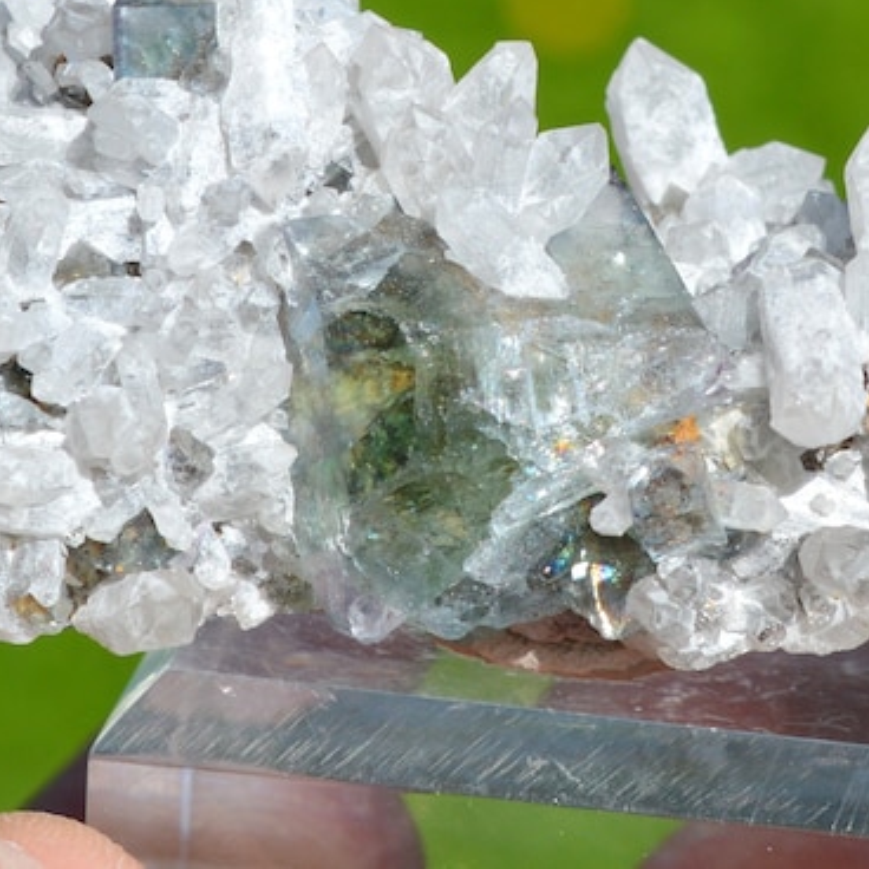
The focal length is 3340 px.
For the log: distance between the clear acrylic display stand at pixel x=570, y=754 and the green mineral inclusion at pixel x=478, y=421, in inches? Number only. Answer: 0.8
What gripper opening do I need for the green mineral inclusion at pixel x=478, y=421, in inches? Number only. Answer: 0.9
